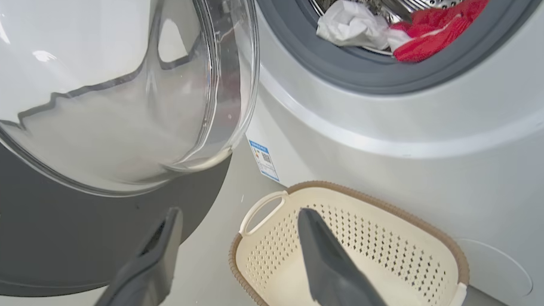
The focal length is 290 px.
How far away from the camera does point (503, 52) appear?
28.7 centimetres

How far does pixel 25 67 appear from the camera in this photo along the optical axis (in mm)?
172

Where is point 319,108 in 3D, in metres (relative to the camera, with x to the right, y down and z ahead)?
(0.071, -0.068, 0.489)

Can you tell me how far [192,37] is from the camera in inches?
11.01

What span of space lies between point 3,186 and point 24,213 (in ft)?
0.079

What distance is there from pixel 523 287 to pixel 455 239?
0.303 feet

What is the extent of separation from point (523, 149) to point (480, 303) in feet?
0.977

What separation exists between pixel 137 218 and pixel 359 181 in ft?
1.170

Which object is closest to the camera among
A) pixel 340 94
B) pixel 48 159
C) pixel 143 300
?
pixel 143 300

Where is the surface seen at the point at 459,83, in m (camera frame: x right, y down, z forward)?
(0.185, -0.067, 0.329)

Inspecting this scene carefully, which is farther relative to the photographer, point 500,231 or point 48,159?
point 500,231

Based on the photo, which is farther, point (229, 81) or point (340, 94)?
point (340, 94)

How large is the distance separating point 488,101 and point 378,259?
318 millimetres

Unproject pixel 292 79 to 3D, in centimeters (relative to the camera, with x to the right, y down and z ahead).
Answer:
(2.9, -11.5, 49.6)

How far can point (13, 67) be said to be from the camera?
167 mm

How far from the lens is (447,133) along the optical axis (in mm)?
363

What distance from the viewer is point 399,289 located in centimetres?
49.0

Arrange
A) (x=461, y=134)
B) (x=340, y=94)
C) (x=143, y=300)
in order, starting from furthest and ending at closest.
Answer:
(x=340, y=94)
(x=461, y=134)
(x=143, y=300)

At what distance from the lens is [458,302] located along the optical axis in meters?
0.320

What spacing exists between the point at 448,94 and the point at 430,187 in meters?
0.124

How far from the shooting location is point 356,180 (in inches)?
19.80

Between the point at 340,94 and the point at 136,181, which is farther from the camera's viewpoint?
the point at 340,94

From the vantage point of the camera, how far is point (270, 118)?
1.897 feet
